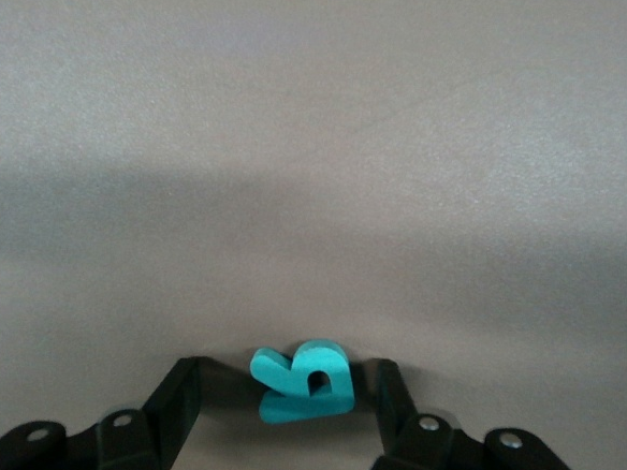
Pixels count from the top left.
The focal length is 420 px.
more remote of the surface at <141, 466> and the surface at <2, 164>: the surface at <2, 164>
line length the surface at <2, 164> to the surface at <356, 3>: 13.5 cm
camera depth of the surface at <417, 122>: 14.1 cm
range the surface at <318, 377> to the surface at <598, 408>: 10.2 cm
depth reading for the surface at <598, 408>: 15.0 cm
